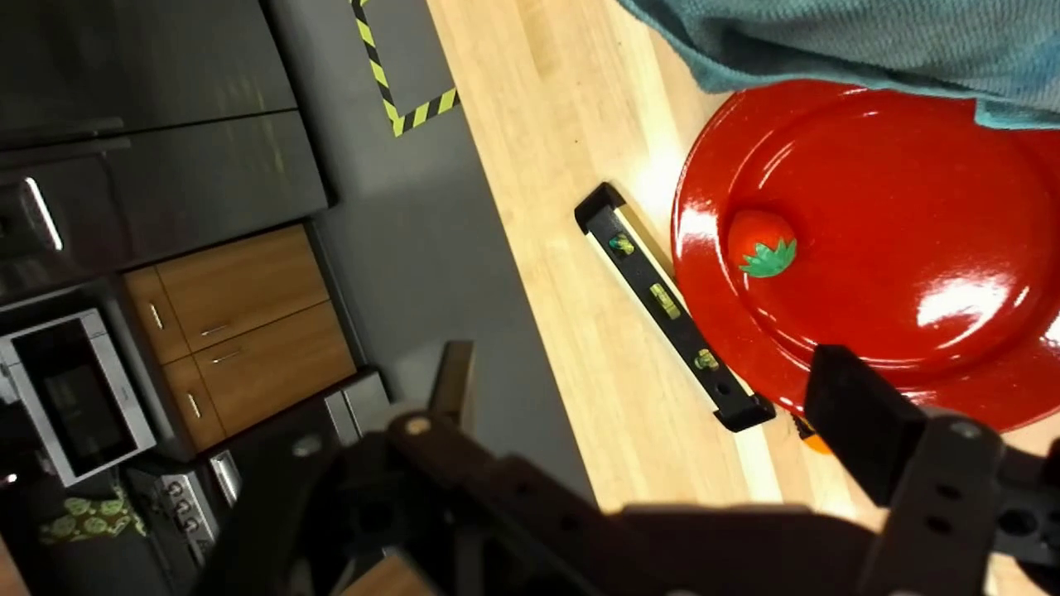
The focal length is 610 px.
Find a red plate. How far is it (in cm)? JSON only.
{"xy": [895, 207], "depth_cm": 37.6}
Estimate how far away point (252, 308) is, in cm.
235.3
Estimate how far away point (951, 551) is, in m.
0.077
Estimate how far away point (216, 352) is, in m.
2.240
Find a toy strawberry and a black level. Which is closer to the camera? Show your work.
Toy strawberry: at (762, 241), depth ≈ 39.8 cm
Black level: at (671, 306), depth ≈ 48.1 cm
Depths: 39.8 < 48.1
Closer: toy strawberry
